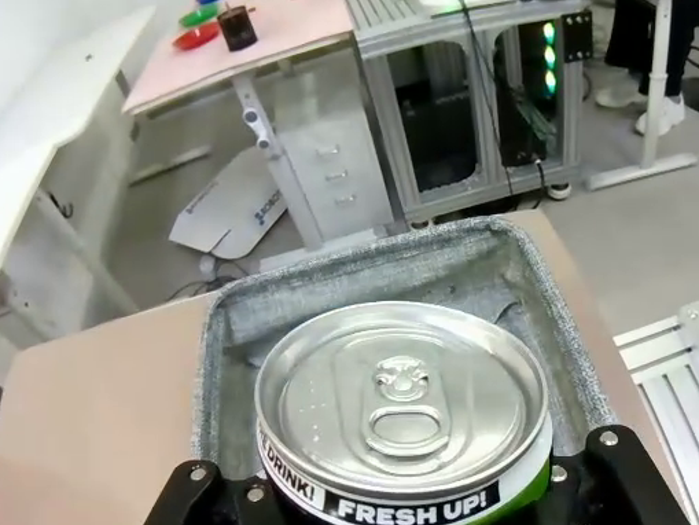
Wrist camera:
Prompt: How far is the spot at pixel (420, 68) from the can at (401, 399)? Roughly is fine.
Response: 1.8 m

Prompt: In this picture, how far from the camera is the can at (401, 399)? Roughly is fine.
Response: 0.1 m

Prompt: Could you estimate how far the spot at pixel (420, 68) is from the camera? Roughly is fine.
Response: 1.7 m

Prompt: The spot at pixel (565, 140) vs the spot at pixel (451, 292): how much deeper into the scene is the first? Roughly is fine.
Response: 1.0 m

